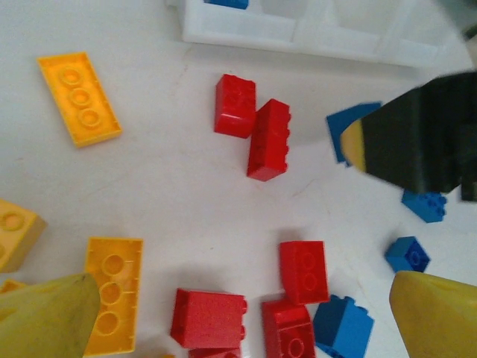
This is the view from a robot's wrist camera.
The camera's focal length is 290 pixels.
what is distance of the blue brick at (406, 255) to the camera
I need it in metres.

0.289 metres

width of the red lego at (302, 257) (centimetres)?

3.7 centimetres

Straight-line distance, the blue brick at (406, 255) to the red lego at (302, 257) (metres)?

0.129 metres

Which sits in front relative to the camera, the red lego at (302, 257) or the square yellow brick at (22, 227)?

The square yellow brick

